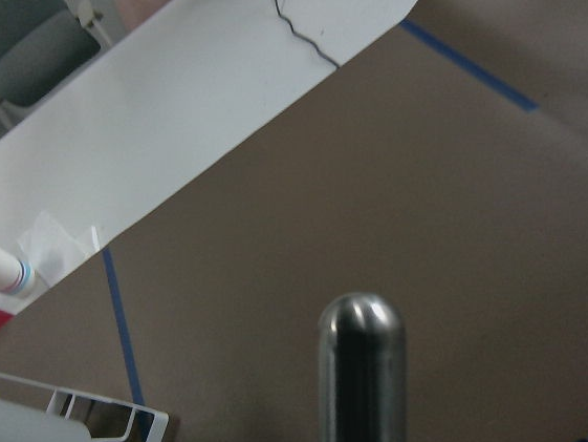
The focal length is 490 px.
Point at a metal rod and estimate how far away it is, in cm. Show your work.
Location: (362, 333)
Edge pixels: (320, 394), (404, 394)
Size in pixels = 404 − 320 = 84 px
Real size ≈ 1.8 cm
Distance = focal length × real size / size in pixels = 490 × 1.8 / 84 = 10.5 cm
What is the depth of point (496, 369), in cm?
30.1
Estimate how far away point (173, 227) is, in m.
0.51
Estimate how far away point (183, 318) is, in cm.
43.9
